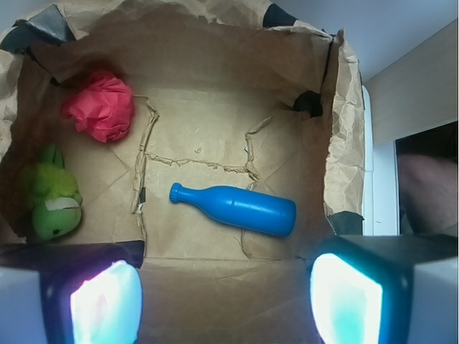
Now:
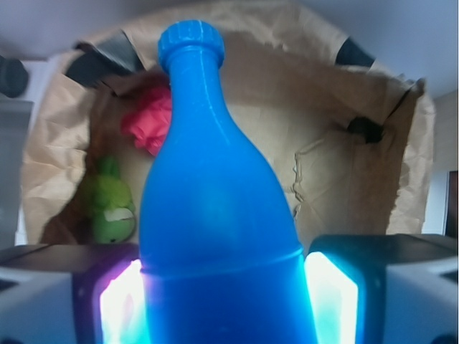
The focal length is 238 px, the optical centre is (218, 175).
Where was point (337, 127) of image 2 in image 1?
[283, 106]
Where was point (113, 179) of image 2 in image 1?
[55, 168]
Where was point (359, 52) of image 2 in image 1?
[283, 13]
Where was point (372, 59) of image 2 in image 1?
[295, 18]
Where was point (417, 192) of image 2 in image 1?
[349, 137]
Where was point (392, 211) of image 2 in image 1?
[329, 159]
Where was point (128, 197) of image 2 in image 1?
[74, 187]
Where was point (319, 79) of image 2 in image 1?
[257, 54]
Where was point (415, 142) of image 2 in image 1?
[342, 91]
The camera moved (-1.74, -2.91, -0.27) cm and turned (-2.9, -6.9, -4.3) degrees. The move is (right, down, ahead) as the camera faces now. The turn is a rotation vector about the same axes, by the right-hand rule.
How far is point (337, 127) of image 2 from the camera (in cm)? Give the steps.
Same point in image 1: (283, 106)
Lens distortion: small
Corrected for the turn = (283, 106) rotated by (2.9, 6.9, 4.3) degrees = (322, 96)
Disparity in y = 96 - 127 = -31 px
Pixels from centre = 96 - 175 = -79 px
Depth = (focal length × move down - pixels from centre × move ahead) / disparity = (238 × (-2.91) - (-79) × (-0.27)) / (-31) = (-692.58 - 21.33) / (-31) = -713.91 / (-31) = 23.0 cm
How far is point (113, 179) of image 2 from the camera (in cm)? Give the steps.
Same point in image 1: (55, 168)
Lens distortion: too large to triangulate
Depth by eye ≈ 20.7 cm
